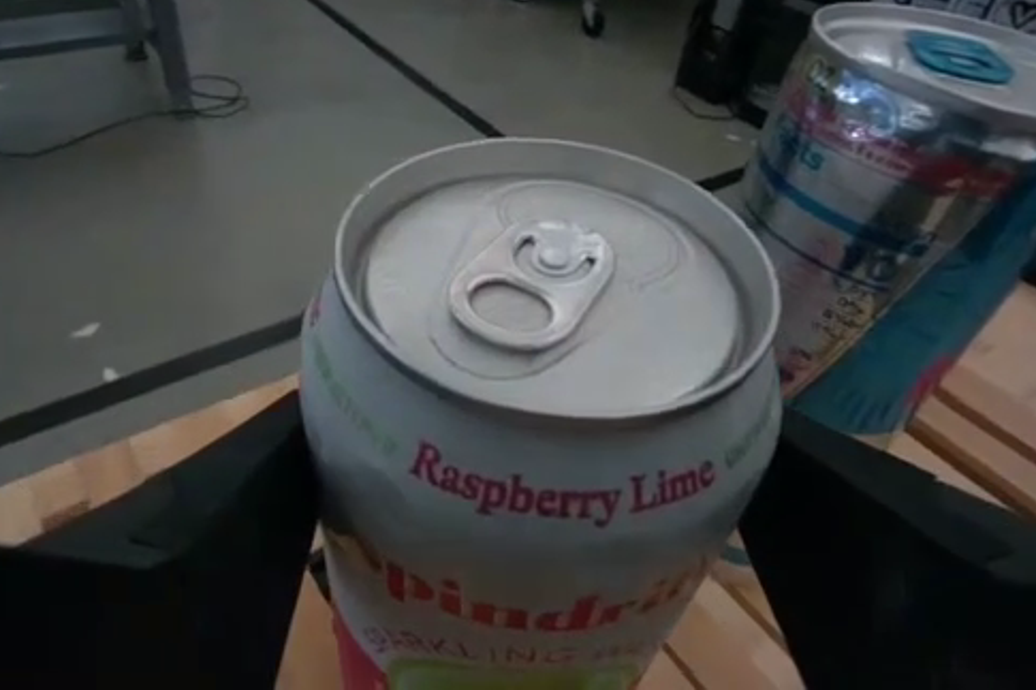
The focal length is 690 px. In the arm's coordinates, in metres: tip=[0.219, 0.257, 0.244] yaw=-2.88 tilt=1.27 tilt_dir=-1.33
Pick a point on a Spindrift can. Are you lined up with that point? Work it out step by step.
Spindrift can: pixel (537, 413)
Where the gripper would land if lowered vertically: (540, 432)
Gap right in the picture ≈ -0.007 m
Gap up in the picture ≈ -0.026 m (measured parallel to the ground, though from here the point appears above the landing spot)
Picture right, in the arm's axes = (cos(yaw), sin(yaw)) = (cos(-2.88), sin(-2.88)) = (-0.966, -0.259)
Picture up, in the arm's axes = (-sin(yaw), cos(yaw)) = (0.259, -0.966)
Move = gap right · picture right + gap up · picture up = -0.007 · (-0.966, -0.259) + (-0.026) · (0.259, -0.966) = (0.000, 0.027) m
Target = tip + move = (0.219, 0.257) + (0.000, 0.027) = (0.219, 0.284) m
Length of the move = √(0.000² + 0.027²) = 0.027 m
Lined up (within 0.02 m)? 0.027 ≥ 0.02, so no
